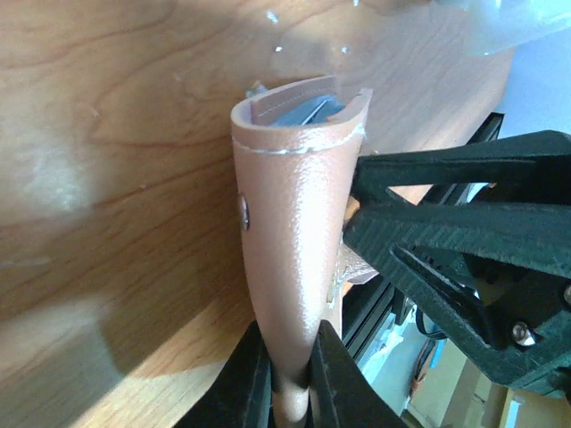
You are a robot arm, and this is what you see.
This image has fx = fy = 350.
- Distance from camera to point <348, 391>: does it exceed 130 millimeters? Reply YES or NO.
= NO.
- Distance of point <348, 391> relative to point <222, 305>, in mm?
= 60
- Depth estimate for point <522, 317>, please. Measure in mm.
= 110
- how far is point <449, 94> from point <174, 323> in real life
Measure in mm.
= 251
